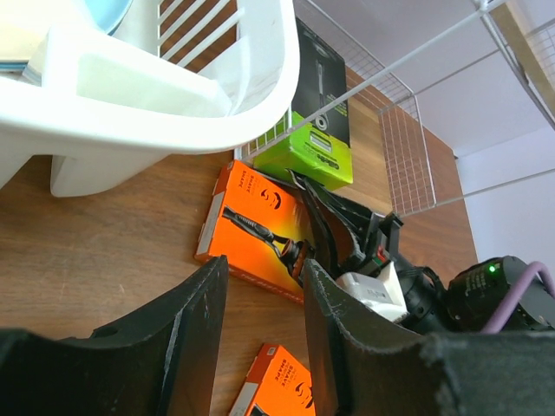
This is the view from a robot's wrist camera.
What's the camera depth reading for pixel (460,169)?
approx. 93.6 cm
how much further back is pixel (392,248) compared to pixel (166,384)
approx. 21.2 cm
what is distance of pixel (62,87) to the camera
approx. 15.1 cm
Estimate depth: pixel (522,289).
approx. 23.1 cm
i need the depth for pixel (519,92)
approx. 68.8 cm
